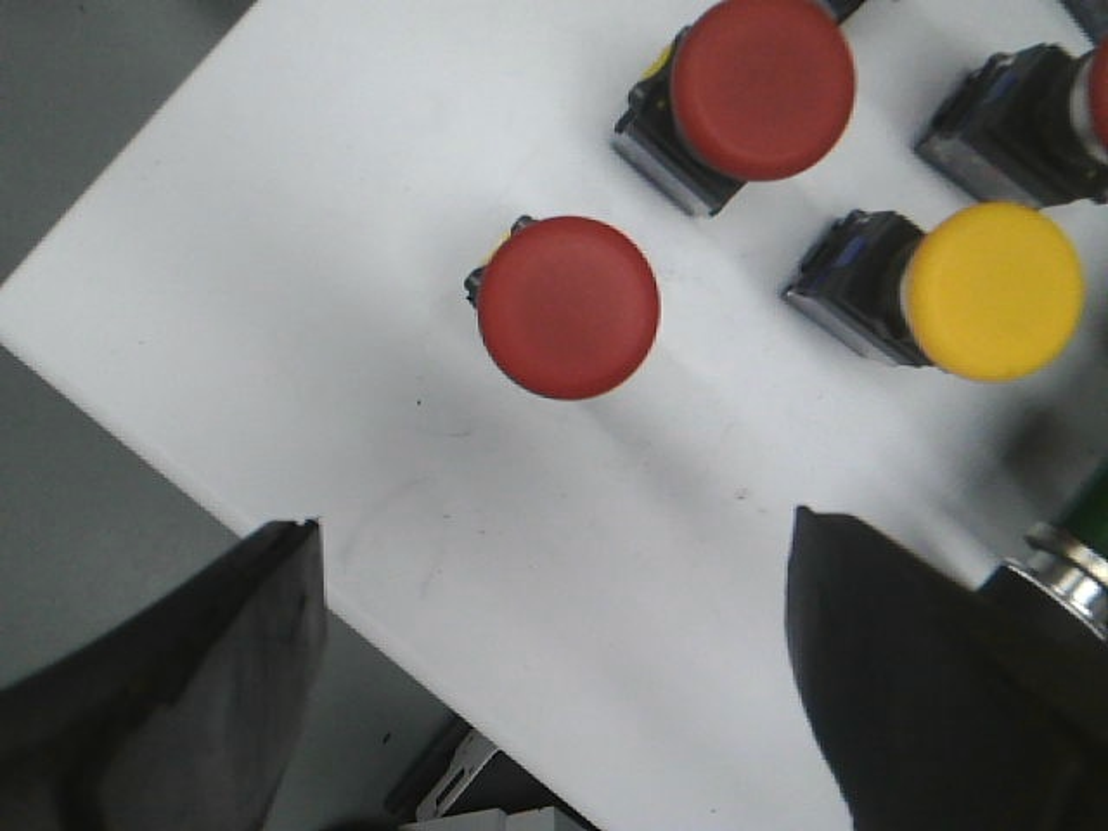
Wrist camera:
If a tool sweeps the red button at x=566, y=302 rightward in the camera image, does the red button at x=566, y=302 get closer to the yellow button at x=994, y=289? Answer: yes
To guard the yellow button at x=994, y=289 against a sideways collision with the red button at x=566, y=302, on which side of the yellow button at x=994, y=289 should a bumper go, left or right? Answer: left
